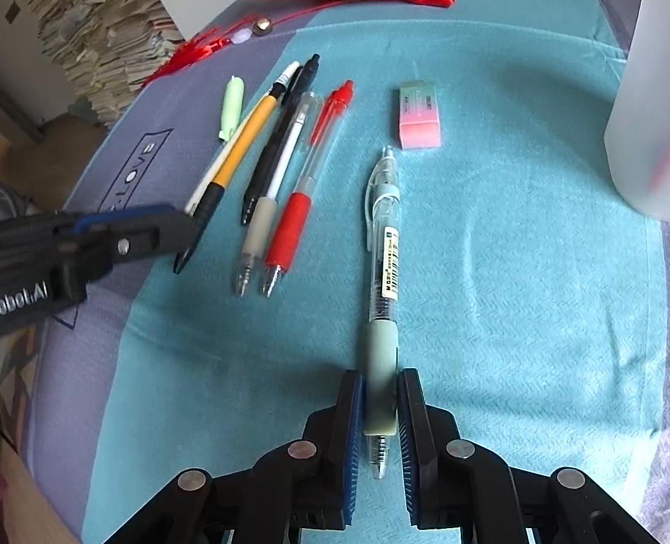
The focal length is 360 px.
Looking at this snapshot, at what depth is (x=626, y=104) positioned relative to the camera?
0.104m

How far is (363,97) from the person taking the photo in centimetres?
19.5

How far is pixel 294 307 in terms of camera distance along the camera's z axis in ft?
0.492

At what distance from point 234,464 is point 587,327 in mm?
149

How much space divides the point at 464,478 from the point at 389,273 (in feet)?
0.274

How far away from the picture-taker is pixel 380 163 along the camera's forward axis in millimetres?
164

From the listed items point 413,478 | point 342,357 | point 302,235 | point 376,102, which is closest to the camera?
point 413,478

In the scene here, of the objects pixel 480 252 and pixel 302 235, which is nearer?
pixel 480 252

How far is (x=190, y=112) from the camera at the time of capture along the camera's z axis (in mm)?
248

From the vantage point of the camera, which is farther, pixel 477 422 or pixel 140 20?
pixel 140 20

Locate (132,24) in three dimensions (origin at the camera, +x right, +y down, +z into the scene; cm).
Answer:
(-61.1, -71.2, 74.2)

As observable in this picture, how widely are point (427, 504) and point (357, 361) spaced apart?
7.2 centimetres

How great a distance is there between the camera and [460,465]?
0.068 m

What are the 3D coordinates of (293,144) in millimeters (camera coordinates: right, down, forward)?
(-24, -69, 189)

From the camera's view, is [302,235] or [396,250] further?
[302,235]

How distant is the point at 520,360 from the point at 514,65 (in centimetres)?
17.4

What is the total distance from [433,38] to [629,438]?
0.251 meters

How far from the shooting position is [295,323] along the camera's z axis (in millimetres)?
147

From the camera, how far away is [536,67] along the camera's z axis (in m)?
0.169

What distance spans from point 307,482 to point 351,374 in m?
0.046

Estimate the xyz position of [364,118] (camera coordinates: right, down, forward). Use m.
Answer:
(0.015, -0.085, 0.187)

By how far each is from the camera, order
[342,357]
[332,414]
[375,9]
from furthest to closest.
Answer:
1. [375,9]
2. [342,357]
3. [332,414]

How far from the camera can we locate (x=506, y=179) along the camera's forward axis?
14.5 cm
